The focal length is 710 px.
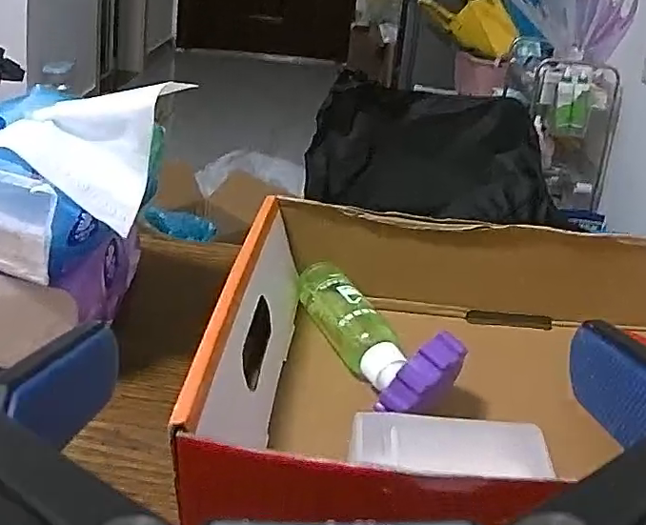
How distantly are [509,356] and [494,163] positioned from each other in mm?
1068

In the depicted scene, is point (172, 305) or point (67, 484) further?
point (172, 305)

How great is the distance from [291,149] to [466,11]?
96.0 centimetres

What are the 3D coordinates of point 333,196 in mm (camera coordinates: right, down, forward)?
(21, -127, 1381)

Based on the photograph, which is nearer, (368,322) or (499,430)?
(499,430)

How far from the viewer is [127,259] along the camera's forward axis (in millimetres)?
438

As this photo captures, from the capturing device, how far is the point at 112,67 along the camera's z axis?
11.614 ft

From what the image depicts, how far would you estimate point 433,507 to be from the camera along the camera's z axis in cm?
24.1

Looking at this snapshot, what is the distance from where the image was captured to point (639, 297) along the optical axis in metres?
0.446

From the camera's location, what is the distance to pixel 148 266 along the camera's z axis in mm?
485

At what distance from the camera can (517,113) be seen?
4.705 ft

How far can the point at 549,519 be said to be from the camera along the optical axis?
0.216ft

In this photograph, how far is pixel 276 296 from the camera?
403mm

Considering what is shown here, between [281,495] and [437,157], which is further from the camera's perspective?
[437,157]

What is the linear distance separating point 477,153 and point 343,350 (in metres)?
1.118

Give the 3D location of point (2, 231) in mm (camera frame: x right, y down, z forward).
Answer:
(-154, -11, 320)

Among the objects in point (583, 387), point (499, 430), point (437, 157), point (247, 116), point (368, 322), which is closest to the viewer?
point (583, 387)

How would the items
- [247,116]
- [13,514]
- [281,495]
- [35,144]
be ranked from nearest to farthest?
[13,514], [281,495], [35,144], [247,116]

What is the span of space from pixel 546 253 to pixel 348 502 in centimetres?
25.1

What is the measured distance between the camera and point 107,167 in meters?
0.361

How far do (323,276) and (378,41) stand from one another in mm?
3874

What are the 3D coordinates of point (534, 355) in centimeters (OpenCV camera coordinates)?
(12.9, 6.0, 42.7)

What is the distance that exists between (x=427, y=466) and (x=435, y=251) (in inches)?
8.44
